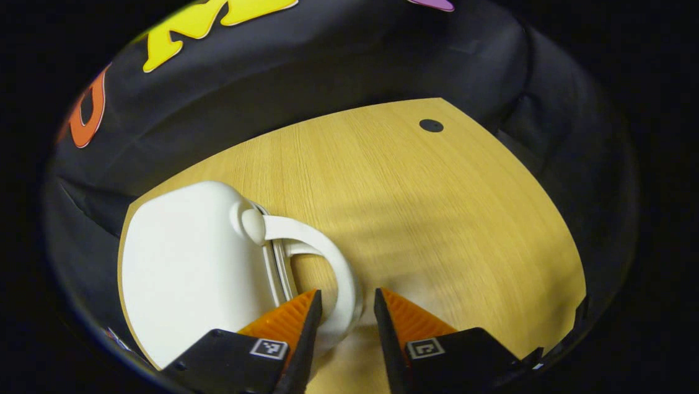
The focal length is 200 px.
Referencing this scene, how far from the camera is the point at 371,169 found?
0.326 m

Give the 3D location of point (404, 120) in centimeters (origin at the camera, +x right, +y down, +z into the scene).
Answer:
(12.1, -19.5, 39.8)

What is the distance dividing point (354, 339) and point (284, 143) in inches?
16.78

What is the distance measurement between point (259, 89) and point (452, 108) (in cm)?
45.9

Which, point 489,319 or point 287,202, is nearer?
point 489,319

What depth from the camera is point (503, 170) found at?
28.9cm

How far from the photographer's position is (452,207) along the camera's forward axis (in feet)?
0.863

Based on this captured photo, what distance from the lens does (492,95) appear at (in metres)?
0.411

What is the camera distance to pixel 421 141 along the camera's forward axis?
13.86 inches

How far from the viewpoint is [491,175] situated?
286mm

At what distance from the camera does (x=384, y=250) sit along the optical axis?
0.789 feet

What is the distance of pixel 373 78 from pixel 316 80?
125mm

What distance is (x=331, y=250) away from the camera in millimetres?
163

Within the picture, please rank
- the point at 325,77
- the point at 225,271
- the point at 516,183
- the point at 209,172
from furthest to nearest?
1. the point at 209,172
2. the point at 325,77
3. the point at 516,183
4. the point at 225,271

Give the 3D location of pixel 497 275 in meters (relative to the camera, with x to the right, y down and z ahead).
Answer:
(0.204, 0.118, 0.193)

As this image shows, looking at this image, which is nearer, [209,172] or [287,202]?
[287,202]

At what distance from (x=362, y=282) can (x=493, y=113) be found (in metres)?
0.693

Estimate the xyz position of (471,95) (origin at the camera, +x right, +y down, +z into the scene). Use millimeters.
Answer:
(352, -346, 418)

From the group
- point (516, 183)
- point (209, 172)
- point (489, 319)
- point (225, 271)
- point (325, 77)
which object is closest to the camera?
point (225, 271)

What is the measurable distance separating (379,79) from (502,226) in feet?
1.360

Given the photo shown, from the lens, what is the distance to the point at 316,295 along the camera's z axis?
12.7 cm

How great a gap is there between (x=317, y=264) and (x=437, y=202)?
19.6 cm
